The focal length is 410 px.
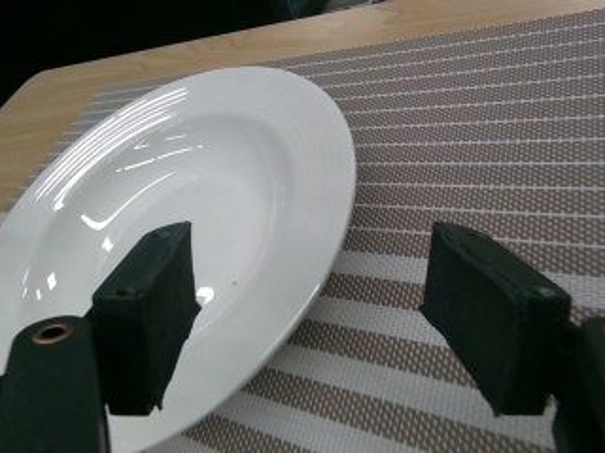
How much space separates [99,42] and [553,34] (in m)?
1.125

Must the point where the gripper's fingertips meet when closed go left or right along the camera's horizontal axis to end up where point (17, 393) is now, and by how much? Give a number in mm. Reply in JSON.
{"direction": "left", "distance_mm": 40}

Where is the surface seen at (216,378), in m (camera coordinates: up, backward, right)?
(-0.049, -0.130, -0.028)

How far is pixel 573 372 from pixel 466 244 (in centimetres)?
2.9

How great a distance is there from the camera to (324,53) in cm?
28.2

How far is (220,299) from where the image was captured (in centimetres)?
18.3

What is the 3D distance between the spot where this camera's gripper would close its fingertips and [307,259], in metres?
0.032

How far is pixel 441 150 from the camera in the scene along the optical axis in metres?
0.198

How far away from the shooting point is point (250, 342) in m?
0.133

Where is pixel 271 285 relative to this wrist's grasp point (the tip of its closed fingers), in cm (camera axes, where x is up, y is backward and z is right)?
(-1.5, -3.4, -1.3)

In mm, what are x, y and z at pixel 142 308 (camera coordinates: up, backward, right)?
(-14, -67, -27)

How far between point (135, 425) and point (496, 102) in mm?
206

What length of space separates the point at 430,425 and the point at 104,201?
21.0 centimetres

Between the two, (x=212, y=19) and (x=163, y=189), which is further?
(x=212, y=19)

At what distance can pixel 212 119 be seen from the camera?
9.17 inches

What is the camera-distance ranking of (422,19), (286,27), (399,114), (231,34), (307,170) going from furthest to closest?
(231,34) > (286,27) > (422,19) > (399,114) > (307,170)

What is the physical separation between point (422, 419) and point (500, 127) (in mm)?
133

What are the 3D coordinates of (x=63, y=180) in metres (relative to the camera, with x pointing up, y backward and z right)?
(0.028, -0.243, -0.147)

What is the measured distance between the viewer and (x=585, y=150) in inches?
6.77

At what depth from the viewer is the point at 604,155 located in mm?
167

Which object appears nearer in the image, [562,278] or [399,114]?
[562,278]

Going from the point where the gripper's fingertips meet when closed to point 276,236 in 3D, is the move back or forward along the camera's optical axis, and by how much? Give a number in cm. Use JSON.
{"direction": "forward", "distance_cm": 5.1}

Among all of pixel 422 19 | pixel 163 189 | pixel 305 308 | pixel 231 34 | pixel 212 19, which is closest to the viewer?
pixel 305 308

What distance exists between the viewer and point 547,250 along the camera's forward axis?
154 millimetres

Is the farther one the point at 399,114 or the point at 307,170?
the point at 399,114

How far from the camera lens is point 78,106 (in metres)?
0.382

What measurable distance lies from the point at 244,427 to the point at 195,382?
3.4cm
